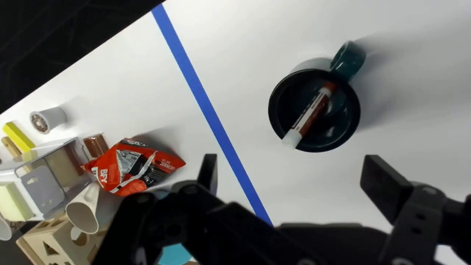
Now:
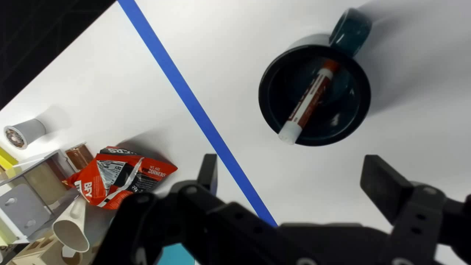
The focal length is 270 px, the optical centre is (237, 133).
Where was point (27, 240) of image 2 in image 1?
[43, 217]
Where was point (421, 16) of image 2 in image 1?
[408, 52]
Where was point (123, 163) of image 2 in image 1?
[138, 154]
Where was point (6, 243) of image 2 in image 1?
[24, 219]
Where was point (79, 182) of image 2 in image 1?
[96, 168]
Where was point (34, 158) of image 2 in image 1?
[51, 143]
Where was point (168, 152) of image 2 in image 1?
[179, 148]
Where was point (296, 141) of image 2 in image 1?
[296, 147]
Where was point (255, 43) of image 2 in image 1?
[267, 60]
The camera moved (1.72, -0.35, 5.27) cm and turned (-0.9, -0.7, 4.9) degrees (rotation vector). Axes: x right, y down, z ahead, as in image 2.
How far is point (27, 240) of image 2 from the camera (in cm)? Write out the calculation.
Match in image 1: (43, 217)
Lens distortion: small
Corrected for the turn = (43, 217) rotated by (0.9, 0.7, -4.9) degrees = (57, 228)
Parallax in x = 57 - 27 = 30 px
Pixels from centre = 57 - 237 = -180 px
Depth = (focal length * move right - pixels from centre * move ahead) / parallax = (270 * 1.72 - (-180) * 5.27) / 30 = (464.4 - (-948.6)) / 30 = 1413 / 30 = 47.1 cm
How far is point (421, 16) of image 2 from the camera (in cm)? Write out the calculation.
Match in image 1: (408, 52)
Lens distortion: small
Corrected for the turn = (408, 52) rotated by (0.9, 0.7, -4.9) degrees = (406, 32)
Parallax in y = 32 - 16 = 16 px
Pixels from centre = 32 - 133 = -101 px
Depth = (focal length * move down - pixels from centre * move ahead) / parallax = (270 * (-0.35) - (-101) * 5.27) / 16 = (-94.5 - (-532.27)) / 16 = 437.77 / 16 = 27.4 cm
